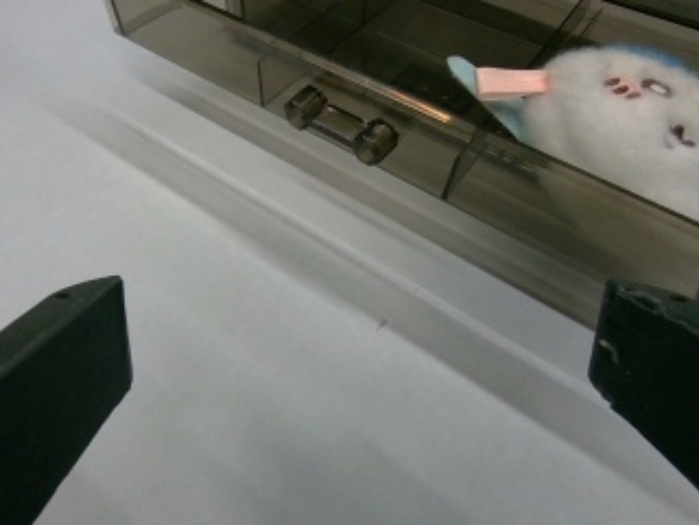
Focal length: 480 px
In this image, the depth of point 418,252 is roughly 17.6 cm.
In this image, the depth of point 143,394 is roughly 13.2 cm.
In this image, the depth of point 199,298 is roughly 15.3 cm.
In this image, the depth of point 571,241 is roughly 13.0 cm.
